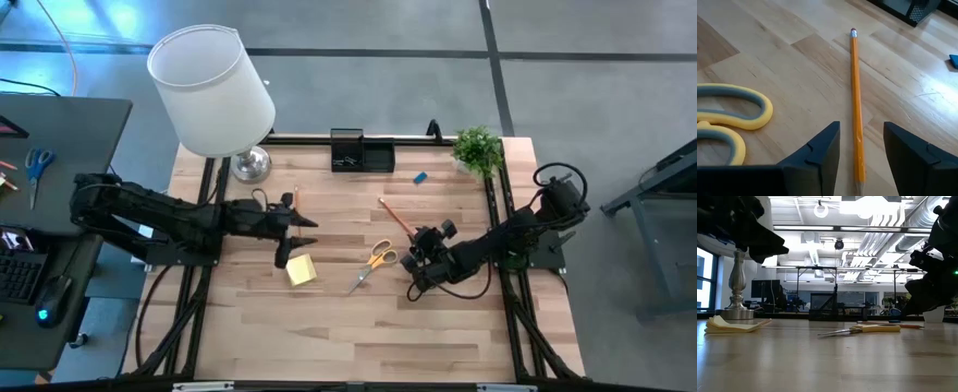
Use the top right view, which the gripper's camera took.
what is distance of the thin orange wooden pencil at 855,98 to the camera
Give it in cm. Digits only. 16.2
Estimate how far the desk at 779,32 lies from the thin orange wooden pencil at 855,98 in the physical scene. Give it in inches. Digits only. 4.8
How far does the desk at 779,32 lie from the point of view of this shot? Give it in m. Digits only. 0.211
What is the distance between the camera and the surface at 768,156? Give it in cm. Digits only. 12.8
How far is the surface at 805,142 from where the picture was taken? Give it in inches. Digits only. 5.4
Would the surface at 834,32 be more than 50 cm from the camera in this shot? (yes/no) No.
